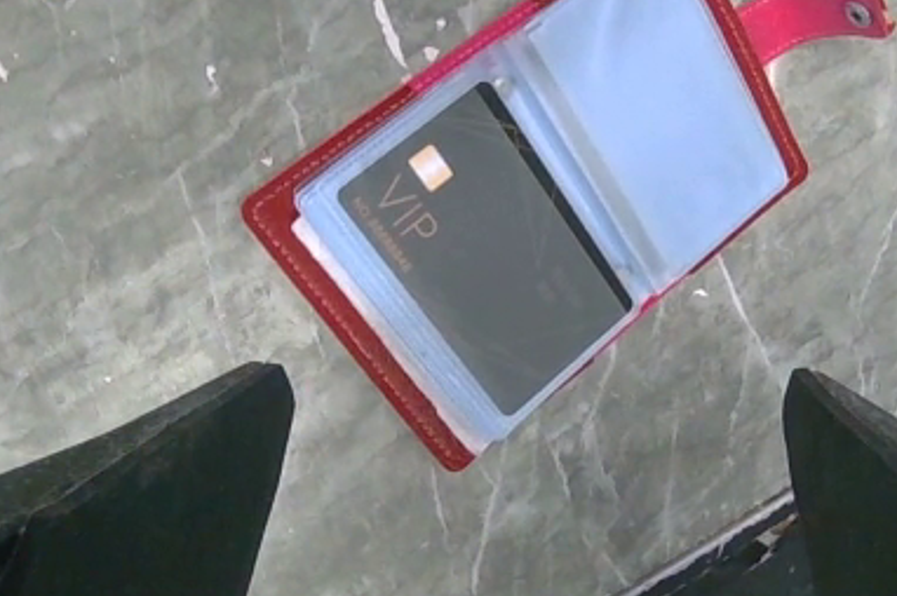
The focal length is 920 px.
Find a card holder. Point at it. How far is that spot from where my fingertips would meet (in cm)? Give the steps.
Where the fingertips would meet: at (578, 392), depth: about 14.9 cm
Card holder: at (487, 228), depth: about 26.4 cm
Ahead = object depth - fingertip depth = 26.4 - 14.9 = 11.5 cm
Right of the fingertips: about -2.5 cm
Down from the fingertips: about -3.2 cm
Total distance = sqrt(ahead^2 + right^2 + down^2) = sqrt(11.5^2 + (-2.5)^2 + (-3.2)^2) = 12.2 cm
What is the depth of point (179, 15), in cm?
23.0
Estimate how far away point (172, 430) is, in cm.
11.0
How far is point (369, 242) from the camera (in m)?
0.25
